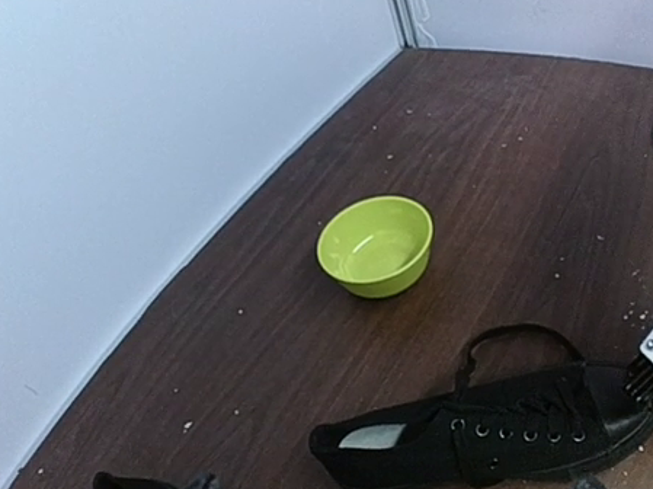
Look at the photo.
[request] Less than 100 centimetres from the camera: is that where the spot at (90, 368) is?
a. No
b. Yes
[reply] b
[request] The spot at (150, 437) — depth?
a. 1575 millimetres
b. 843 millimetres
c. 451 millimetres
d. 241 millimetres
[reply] c
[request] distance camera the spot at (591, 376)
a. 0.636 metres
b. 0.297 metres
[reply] b
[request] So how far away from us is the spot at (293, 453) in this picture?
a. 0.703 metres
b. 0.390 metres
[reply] b
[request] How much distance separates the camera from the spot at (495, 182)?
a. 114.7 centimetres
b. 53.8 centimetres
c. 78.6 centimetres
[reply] b
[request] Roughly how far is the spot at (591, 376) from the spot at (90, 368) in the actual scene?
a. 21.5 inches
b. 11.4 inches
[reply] a
